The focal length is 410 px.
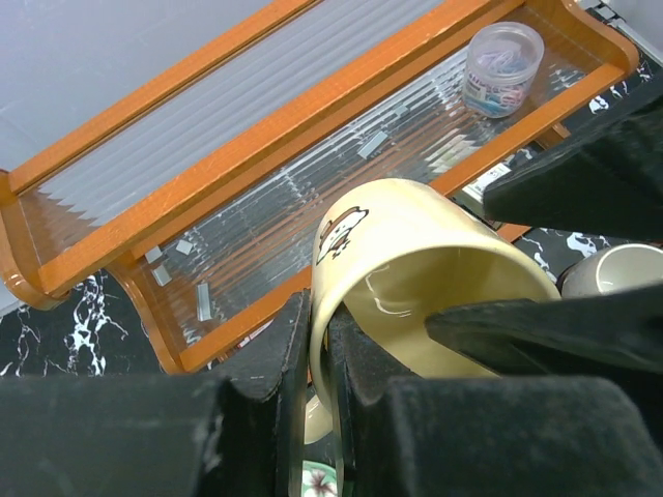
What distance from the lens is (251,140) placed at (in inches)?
9.59

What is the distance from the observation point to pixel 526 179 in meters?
0.143

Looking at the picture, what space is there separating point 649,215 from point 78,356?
617 mm

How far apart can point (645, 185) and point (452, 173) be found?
24.1 centimetres

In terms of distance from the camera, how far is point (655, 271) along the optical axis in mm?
385

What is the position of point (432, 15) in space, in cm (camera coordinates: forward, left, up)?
(25.1, -6.8, 14.8)

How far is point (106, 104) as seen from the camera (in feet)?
1.403

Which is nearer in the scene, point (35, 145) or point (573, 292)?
point (573, 292)

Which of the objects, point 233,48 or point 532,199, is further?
point 233,48

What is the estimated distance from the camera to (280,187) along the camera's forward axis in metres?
0.567

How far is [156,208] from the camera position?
0.782ft

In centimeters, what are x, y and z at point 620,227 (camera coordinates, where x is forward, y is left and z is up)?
(13.9, -10.2, 0.8)

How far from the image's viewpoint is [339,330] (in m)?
0.104

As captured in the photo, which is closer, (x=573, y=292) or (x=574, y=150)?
(x=574, y=150)

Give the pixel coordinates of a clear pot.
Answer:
[502, 67]

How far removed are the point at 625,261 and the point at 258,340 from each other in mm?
429

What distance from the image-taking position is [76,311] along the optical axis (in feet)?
1.855

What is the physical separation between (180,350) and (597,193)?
1.056ft
